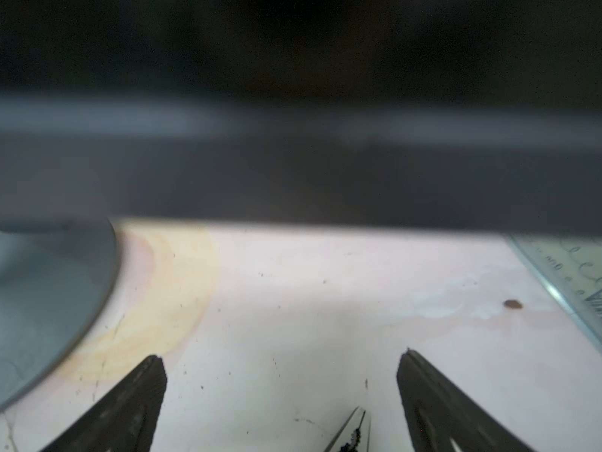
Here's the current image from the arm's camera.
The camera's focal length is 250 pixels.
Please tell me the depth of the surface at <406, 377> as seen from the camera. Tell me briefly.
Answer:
That's 9.5cm.
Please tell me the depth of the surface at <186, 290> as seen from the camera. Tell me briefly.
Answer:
That's 20.9cm.
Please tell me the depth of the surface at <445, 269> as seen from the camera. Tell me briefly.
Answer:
That's 23.4cm.
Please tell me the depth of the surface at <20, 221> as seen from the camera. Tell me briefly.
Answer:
That's 21.3cm.
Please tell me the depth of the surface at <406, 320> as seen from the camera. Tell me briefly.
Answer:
That's 20.4cm.
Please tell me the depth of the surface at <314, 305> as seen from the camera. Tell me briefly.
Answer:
That's 20.8cm.
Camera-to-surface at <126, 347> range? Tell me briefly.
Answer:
17.9cm from the camera.
